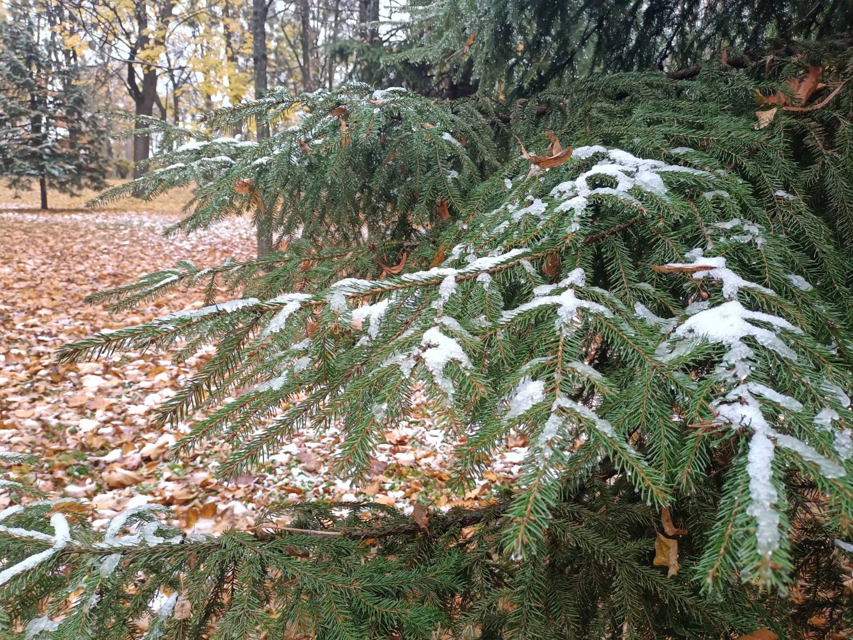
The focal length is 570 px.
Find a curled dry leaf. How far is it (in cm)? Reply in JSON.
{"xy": [548, 160], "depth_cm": 79.8}
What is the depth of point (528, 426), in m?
0.52
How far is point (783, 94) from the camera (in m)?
0.88
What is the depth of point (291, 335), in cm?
63.0
